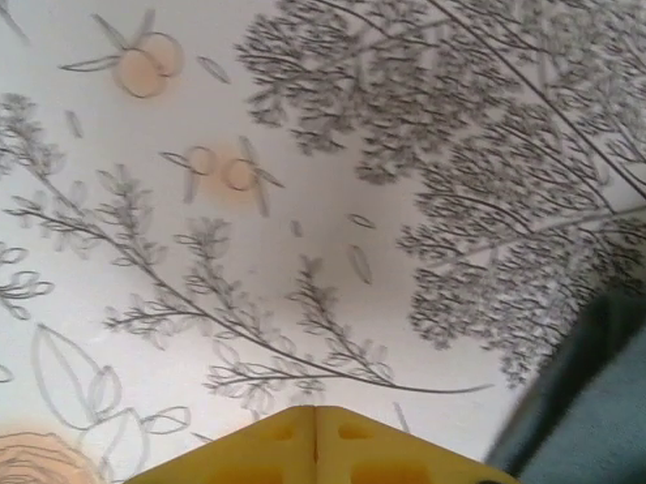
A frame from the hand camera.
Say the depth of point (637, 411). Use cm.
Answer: Looks like 11.2 centimetres.
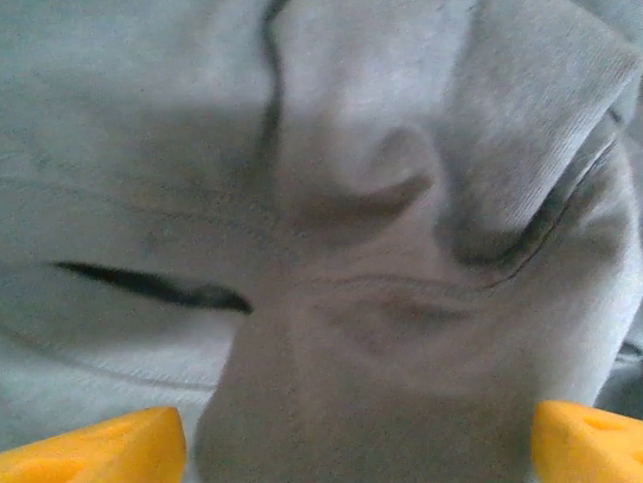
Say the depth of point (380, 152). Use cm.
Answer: Looks like 11.4 centimetres.
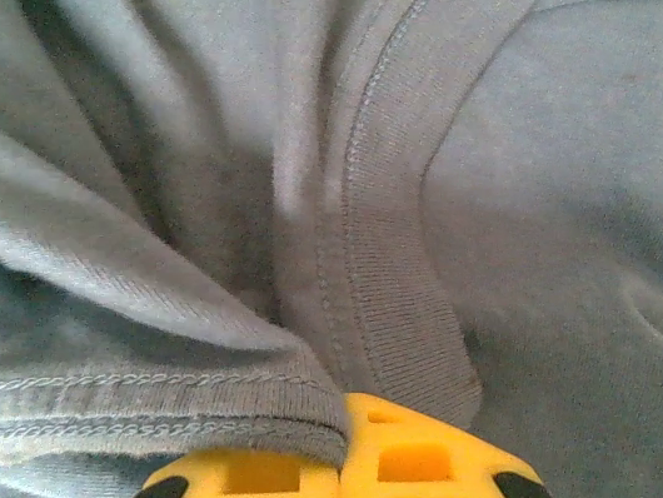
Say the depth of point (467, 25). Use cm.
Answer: Looks like 12.6 centimetres.
